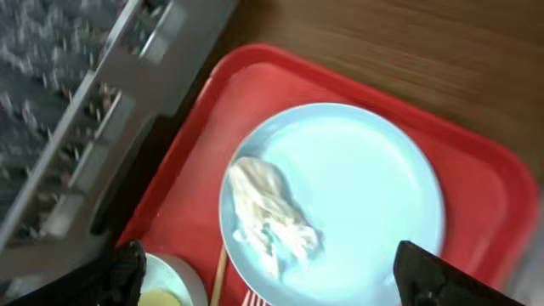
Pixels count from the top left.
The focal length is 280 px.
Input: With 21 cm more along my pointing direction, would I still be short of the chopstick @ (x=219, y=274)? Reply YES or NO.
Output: NO
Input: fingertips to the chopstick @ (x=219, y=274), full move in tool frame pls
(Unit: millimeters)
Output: 49 mm left, 146 mm down and 120 mm forward
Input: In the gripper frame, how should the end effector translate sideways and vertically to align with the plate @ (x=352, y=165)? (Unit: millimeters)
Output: 73 mm right and 42 mm down
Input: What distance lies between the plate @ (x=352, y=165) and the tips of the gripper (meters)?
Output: 0.171 m
